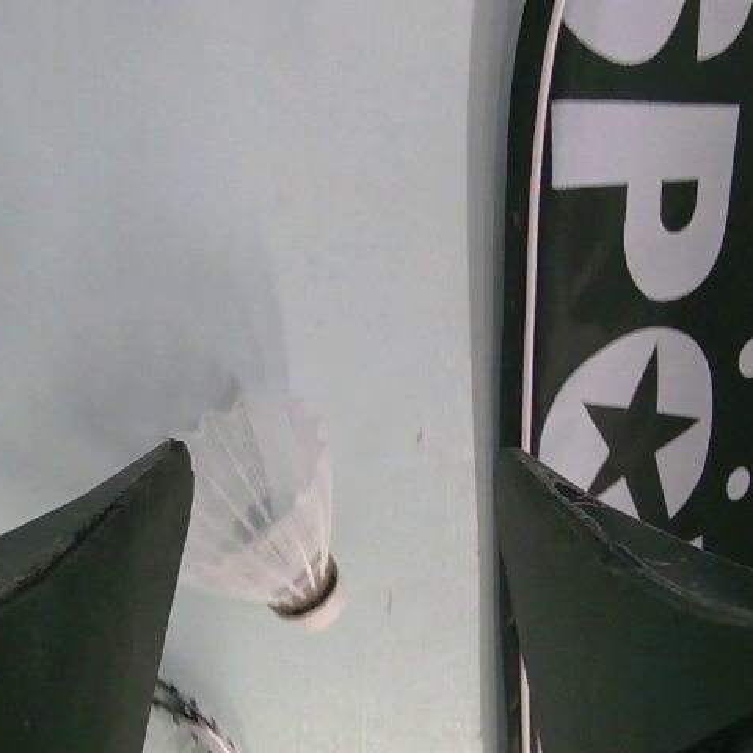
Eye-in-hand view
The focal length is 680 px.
* **jaw tips to the white shuttlecock at pixel (261, 516) forward along the approach axis:** 3 centimeters.
* **the white shuttlecock at pixel (261, 516) left or right of hand:** Left.
